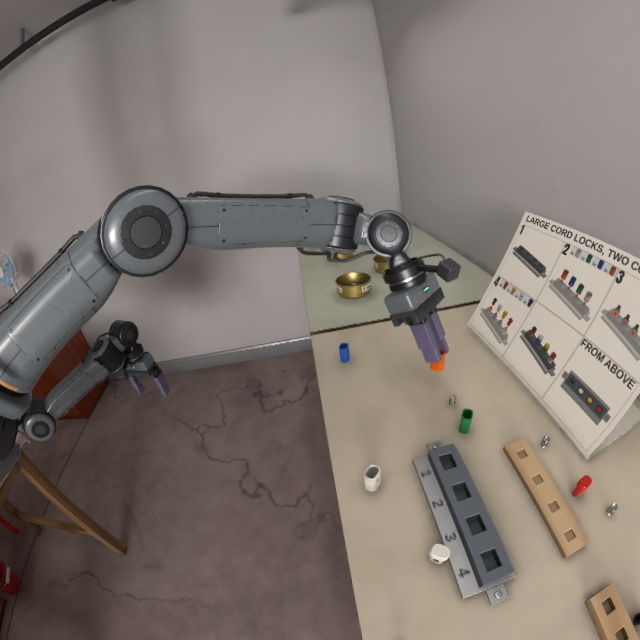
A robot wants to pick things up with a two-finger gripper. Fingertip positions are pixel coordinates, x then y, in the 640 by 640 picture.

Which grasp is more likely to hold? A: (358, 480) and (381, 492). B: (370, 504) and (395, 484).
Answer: A

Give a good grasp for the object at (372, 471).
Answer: [[360, 476], [385, 488]]

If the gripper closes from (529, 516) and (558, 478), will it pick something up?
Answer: Yes

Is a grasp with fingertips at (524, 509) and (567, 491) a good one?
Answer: No

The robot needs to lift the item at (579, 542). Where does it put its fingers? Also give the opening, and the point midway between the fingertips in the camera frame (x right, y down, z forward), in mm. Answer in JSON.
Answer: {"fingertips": [[526, 503], [559, 486]], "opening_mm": 62, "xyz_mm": [308, 241, 313]}

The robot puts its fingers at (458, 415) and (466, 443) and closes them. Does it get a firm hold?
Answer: Yes

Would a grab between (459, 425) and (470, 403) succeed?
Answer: No

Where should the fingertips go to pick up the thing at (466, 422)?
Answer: [[452, 424], [474, 434]]

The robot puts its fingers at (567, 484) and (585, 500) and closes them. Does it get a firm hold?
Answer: Yes

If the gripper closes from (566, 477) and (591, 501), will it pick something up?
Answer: Yes

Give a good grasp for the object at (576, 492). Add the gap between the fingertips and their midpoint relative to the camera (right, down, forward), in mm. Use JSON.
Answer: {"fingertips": [[570, 482], [586, 499]], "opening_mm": 39, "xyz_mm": [359, 238, 291]}

